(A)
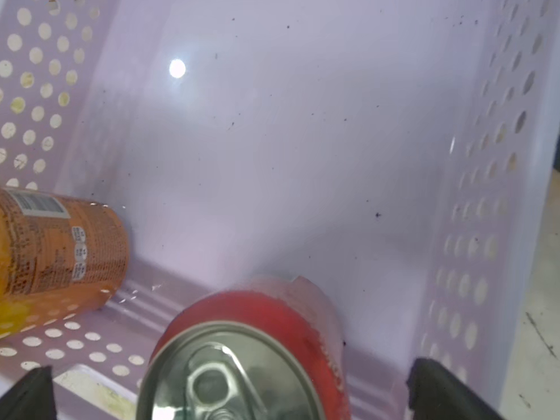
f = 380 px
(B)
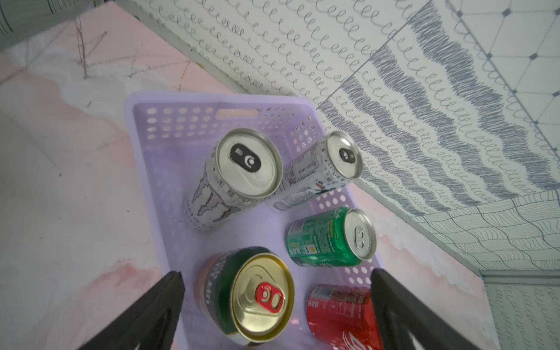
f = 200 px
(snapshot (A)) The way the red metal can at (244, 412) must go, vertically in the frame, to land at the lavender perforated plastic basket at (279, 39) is up.
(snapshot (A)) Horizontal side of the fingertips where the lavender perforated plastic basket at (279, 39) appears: right
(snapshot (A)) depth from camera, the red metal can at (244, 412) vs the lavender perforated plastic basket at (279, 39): closer
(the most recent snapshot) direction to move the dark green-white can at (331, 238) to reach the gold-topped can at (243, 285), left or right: left
